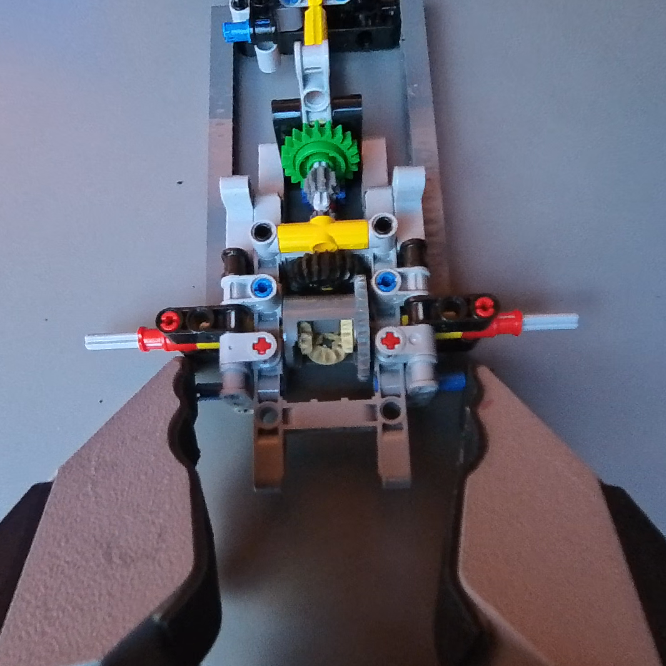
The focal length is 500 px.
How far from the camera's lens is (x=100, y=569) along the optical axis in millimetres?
69

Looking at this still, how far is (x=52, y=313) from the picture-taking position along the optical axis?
0.520ft

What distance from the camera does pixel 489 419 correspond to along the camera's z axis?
0.340ft

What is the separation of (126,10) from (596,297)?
7.57 inches

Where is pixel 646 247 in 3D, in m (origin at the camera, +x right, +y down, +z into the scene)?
(0.102, -0.025, 0.170)

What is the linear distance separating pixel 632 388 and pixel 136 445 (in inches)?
5.55

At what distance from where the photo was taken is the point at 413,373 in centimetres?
12.6

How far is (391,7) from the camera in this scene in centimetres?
18.9

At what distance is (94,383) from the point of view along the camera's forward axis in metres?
0.150

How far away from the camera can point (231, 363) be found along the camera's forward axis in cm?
12.7

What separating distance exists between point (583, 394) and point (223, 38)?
0.562ft

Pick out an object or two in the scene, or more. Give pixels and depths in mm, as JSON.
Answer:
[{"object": "toothed green gear", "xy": [318, 151], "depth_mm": 145}]

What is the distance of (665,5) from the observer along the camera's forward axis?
207 millimetres

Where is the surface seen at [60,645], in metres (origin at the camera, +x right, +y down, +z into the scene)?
(-0.034, 0.040, 0.058)
